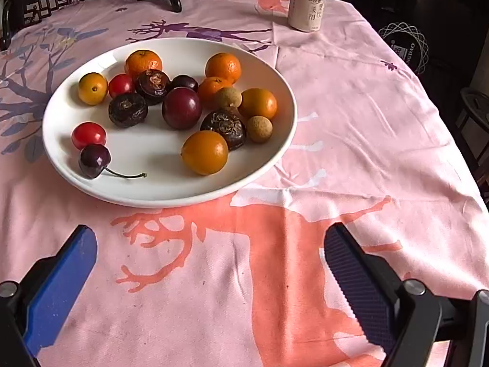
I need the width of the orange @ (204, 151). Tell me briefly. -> Something like 37 mm.
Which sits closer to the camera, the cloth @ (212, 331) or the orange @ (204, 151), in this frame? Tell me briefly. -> The cloth is nearer the lens.
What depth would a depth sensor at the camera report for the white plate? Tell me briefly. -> Close to 273 mm.
